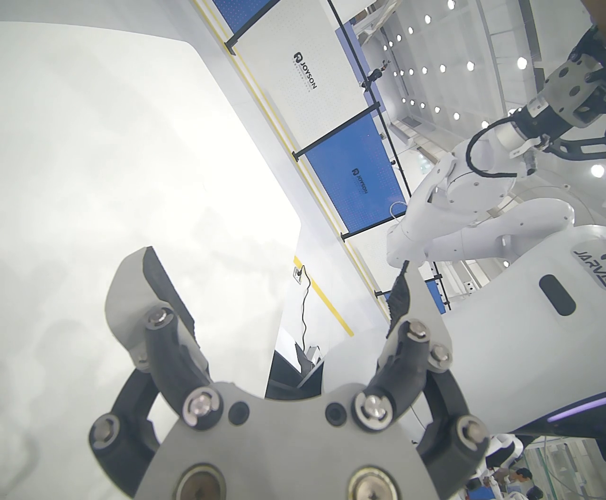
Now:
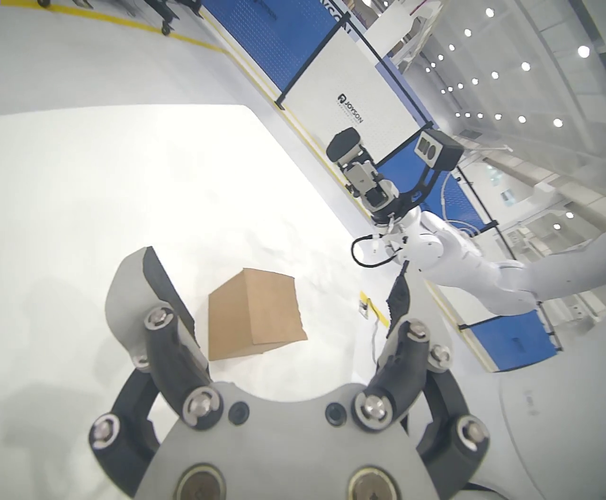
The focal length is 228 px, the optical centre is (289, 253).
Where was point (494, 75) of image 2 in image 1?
[442, 68]
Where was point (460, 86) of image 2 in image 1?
[411, 72]
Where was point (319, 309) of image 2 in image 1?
[255, 273]
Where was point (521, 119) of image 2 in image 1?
[456, 116]
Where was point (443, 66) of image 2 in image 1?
[400, 48]
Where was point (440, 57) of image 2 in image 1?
[398, 37]
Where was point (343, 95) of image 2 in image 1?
[299, 54]
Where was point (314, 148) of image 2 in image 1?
[263, 105]
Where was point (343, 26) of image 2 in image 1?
out of view
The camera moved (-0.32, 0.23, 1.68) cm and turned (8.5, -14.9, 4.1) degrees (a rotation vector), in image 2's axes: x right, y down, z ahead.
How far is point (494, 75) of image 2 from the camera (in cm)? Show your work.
In image 1: (442, 68)
Lens distortion: too large to triangulate
Depth ≈ 399.9 cm
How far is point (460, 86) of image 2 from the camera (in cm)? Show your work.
In image 1: (411, 72)
Lens distortion: too large to triangulate
Depth ≈ 470.8 cm
